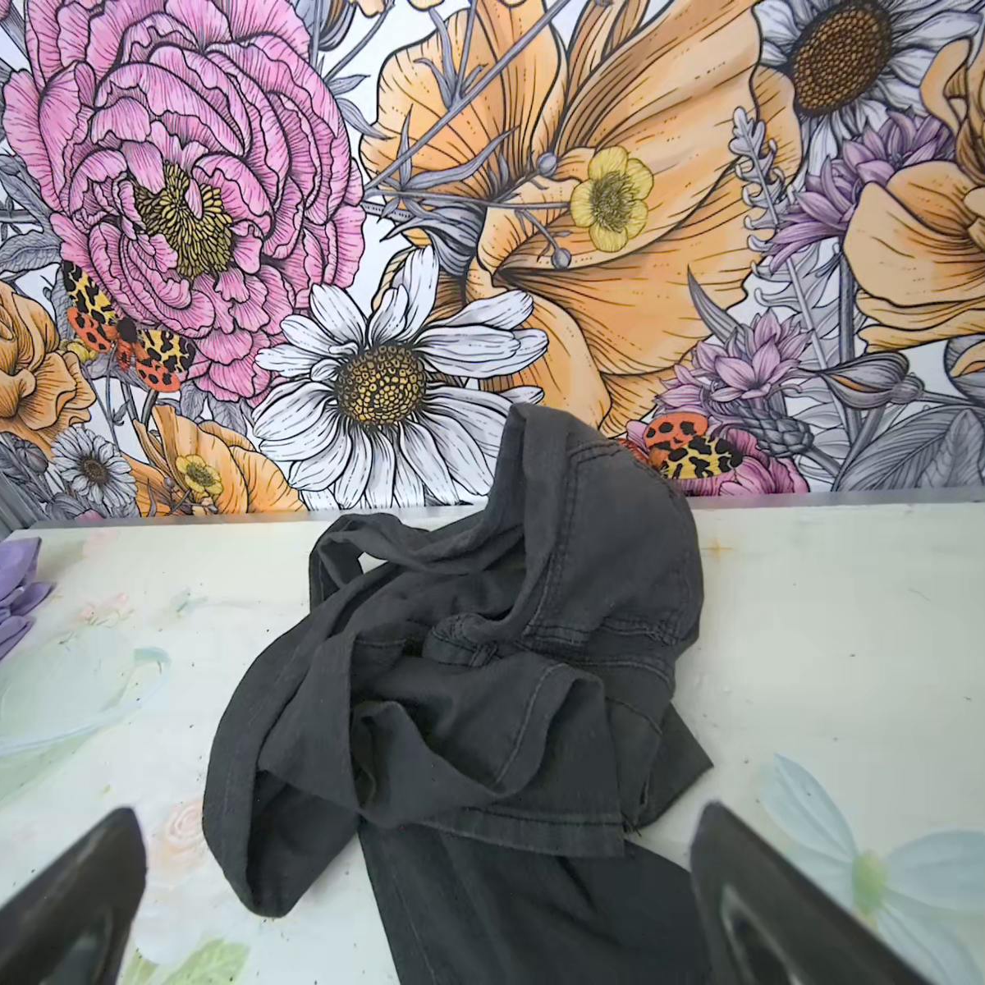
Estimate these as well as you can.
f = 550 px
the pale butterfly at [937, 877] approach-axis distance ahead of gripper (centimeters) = 10.4
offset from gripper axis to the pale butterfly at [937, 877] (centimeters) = 25.9 right; 17.9 down
